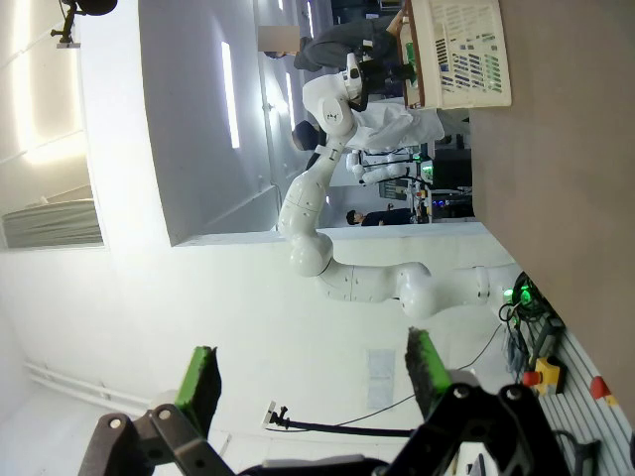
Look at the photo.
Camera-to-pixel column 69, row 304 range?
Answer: It's roughly 8.8 feet from the lens.
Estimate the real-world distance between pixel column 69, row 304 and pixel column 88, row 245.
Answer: My estimate is 2.4 feet.
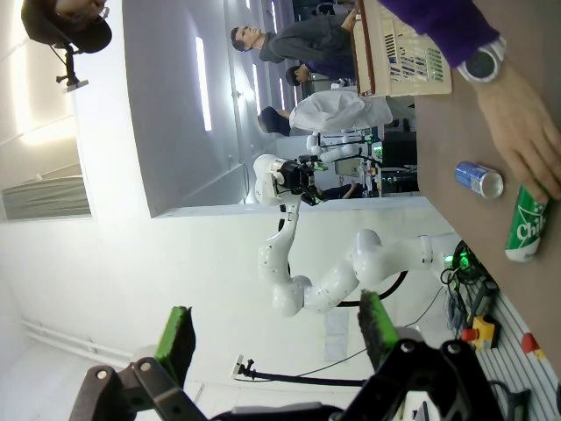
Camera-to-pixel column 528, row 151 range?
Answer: It's roughly 1.0 feet from the lens.
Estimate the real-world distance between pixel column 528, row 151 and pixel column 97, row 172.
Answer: My estimate is 8.5 feet.
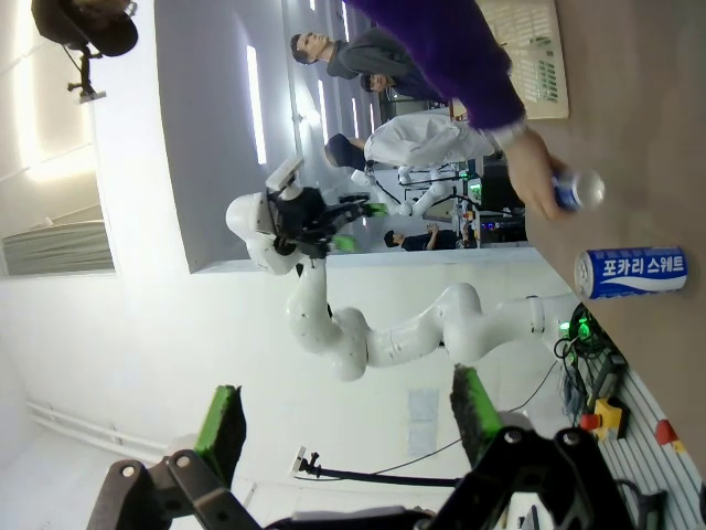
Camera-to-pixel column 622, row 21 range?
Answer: It's roughly 1.2 feet from the lens.
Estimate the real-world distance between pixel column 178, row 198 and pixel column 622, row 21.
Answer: My estimate is 7.4 feet.
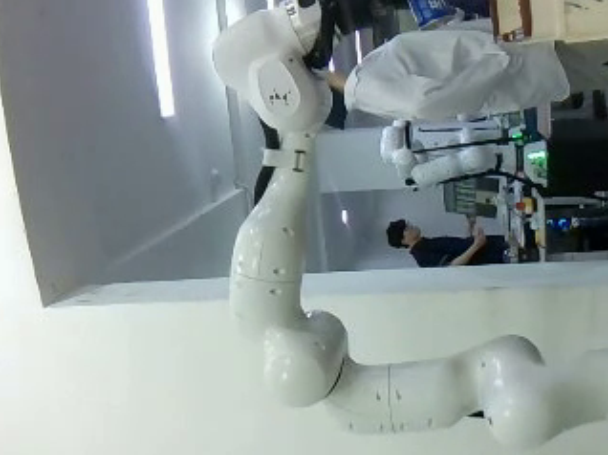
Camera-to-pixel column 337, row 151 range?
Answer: It's roughly 19.5 feet from the lens.
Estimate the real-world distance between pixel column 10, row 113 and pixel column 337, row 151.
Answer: My estimate is 13.2 feet.
